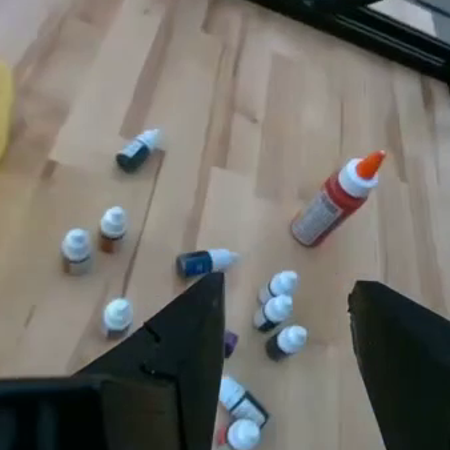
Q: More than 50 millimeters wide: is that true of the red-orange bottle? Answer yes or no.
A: No.
